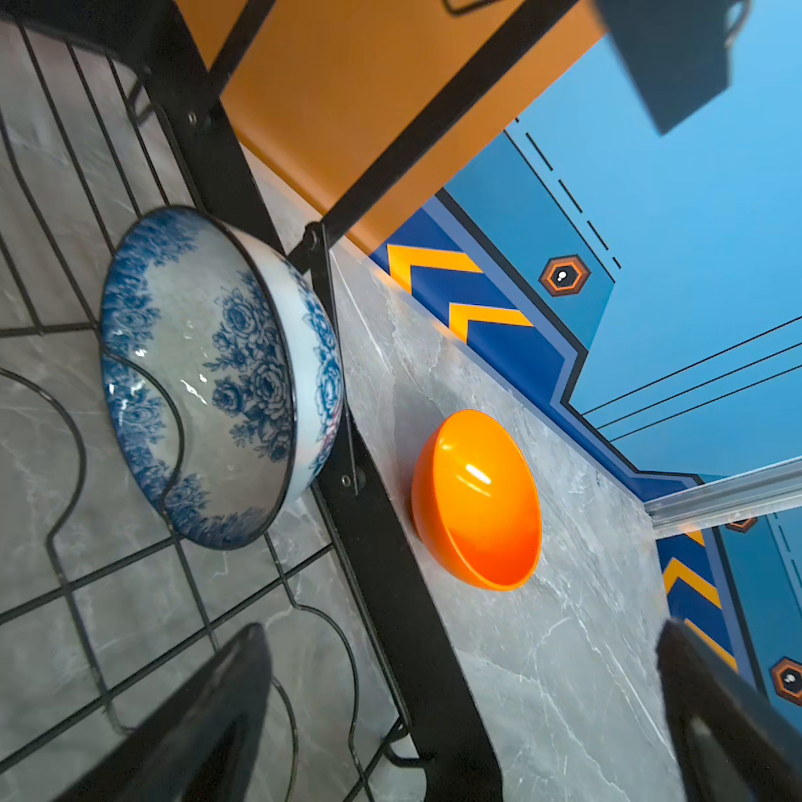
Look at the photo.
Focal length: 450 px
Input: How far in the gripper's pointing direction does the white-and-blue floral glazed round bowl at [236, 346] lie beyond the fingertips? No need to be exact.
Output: 14 centimetres ahead.
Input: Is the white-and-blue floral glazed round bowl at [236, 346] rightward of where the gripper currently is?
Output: no
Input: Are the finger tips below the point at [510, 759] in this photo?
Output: No.
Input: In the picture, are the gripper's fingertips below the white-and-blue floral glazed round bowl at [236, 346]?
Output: Yes.
